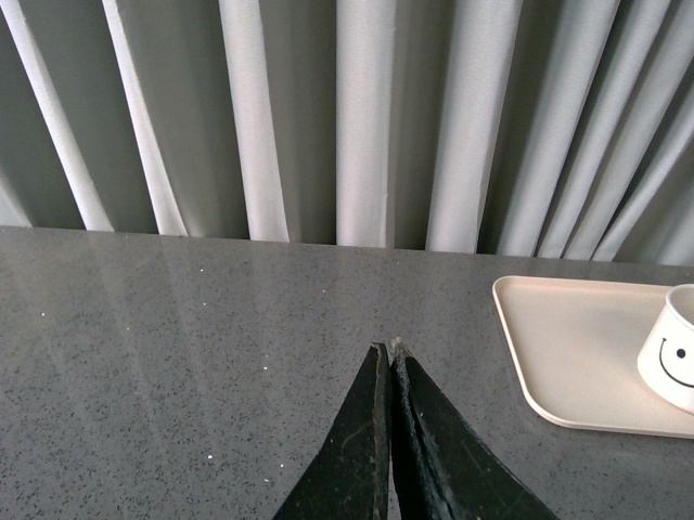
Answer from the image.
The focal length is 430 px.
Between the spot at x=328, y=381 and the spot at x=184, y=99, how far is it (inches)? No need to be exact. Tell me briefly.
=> Close to 15 inches.
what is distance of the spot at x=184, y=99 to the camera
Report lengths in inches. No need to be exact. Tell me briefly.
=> The camera is 21 inches from the spot at x=184, y=99.
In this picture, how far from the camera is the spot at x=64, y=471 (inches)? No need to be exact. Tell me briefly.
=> About 13 inches.
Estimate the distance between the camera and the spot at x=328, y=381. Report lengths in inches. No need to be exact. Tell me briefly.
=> The camera is 16 inches from the spot at x=328, y=381.
